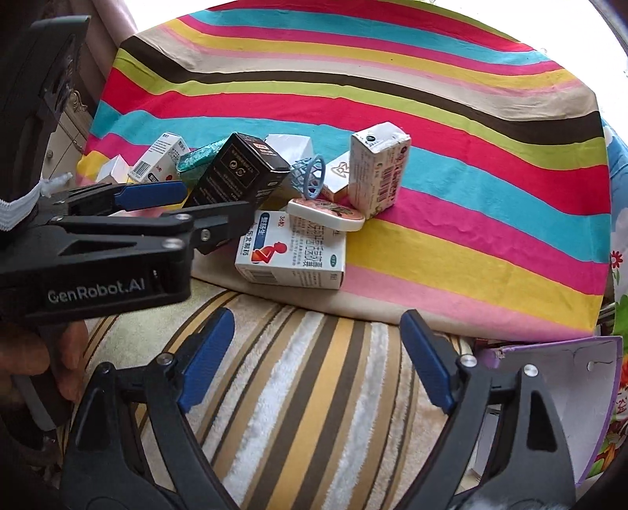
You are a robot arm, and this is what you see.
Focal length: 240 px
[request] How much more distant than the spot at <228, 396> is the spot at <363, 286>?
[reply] about 7.4 cm
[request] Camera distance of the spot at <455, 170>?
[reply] about 21.6 cm
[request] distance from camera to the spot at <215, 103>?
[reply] about 30.0 cm
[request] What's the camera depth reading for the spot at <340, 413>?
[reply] about 9.4 cm
